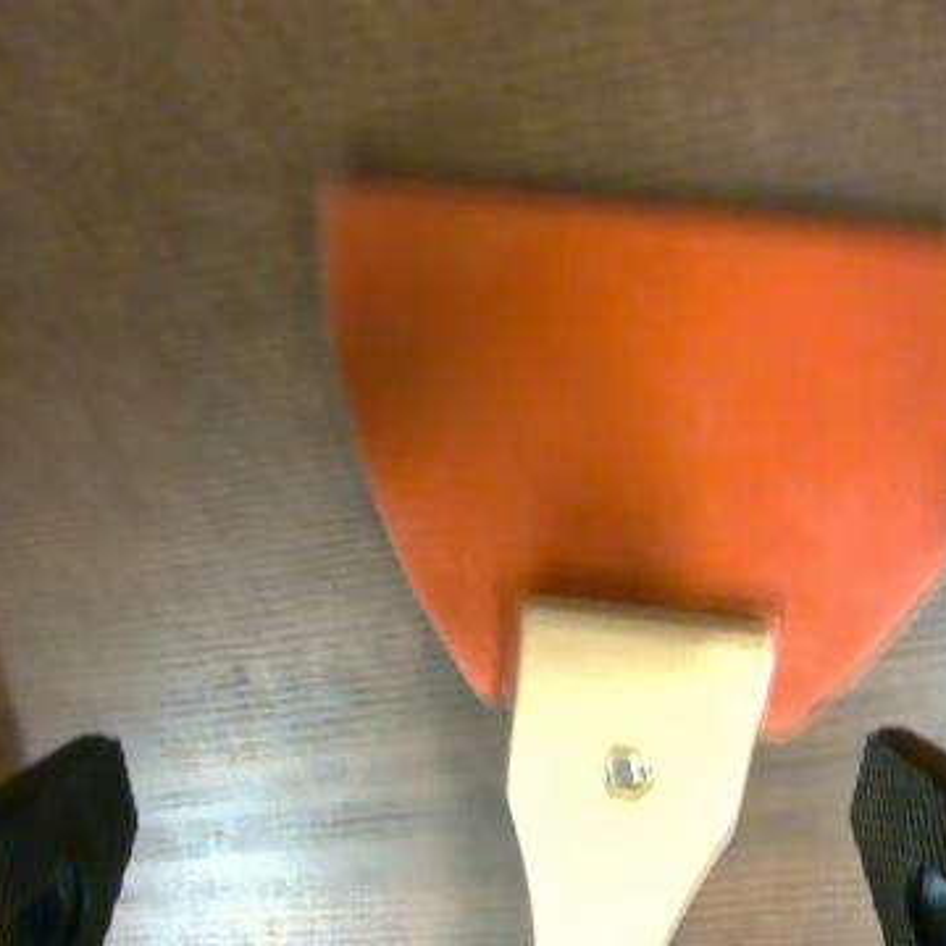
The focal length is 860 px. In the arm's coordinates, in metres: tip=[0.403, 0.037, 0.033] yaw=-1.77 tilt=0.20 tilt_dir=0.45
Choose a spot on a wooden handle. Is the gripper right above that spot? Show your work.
Wooden handle: pixel (645, 681)
Spot straight below the gripper: (518, 657)
Gap right in the image ≈ 0.018 m
Gap up in the image ≈ -0.003 m
Image right, in the arm's axes = (cos(yaw), sin(yaw)) = (cos(-1.77), sin(-1.77)) = (-0.198, -0.980)
Image up, in the arm's axes = (-sin(yaw), cos(yaw)) = (0.980, -0.198)
Move = gap right * image right + gap up * image up = 0.018 * (-0.198, -0.980) + (-0.003) * (0.980, -0.198) = (-0.007, -0.017) m
New position = tip + move = (0.403, 0.037) + (-0.007, -0.017) = (0.396, 0.020) m
Length of the move = sqrt((-0.007)^2 + (-0.017)^2) = 0.018 m
Lined up (within 0.02 m)? 0.018 < 0.02, so yes
